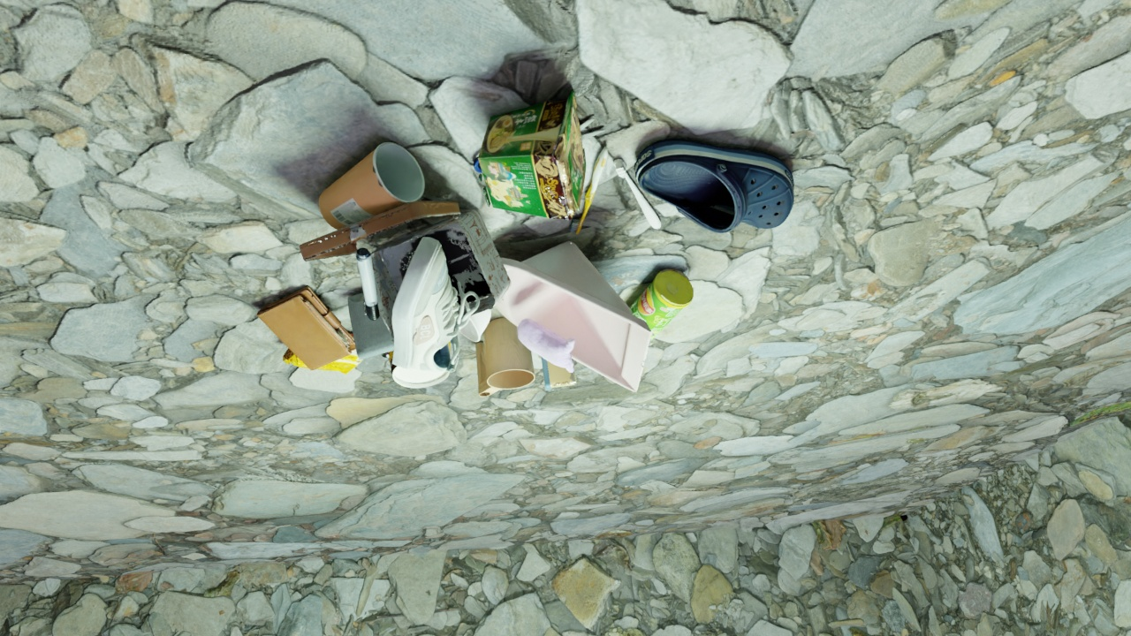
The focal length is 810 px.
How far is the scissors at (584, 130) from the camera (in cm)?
101.2
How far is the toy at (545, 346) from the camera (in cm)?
126.5
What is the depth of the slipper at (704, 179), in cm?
107.6
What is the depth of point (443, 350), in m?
1.435
